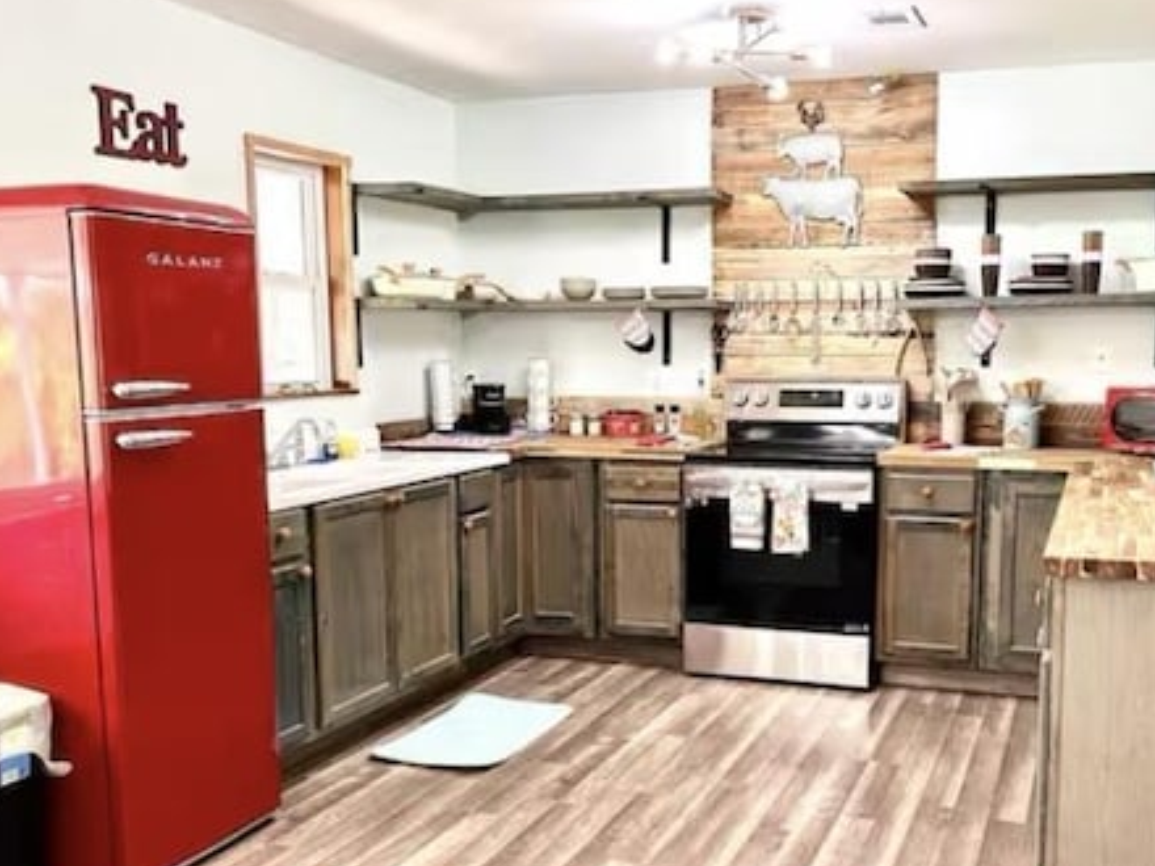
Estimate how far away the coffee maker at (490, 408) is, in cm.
552.0
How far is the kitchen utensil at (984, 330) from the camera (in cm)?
498.4
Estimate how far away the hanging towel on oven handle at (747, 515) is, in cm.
474.2
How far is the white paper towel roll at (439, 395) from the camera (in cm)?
542.6
